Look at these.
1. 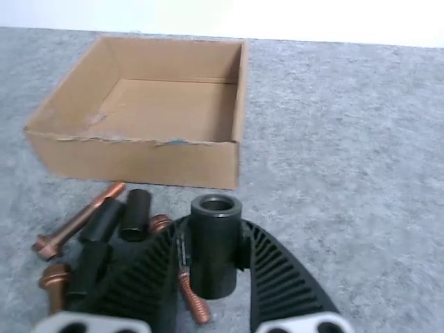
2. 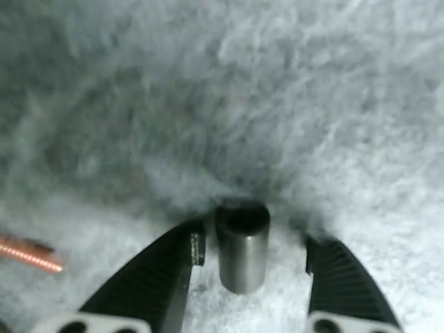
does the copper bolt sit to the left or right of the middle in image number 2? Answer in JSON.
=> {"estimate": "left"}
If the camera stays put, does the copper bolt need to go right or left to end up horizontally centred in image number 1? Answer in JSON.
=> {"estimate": "right"}
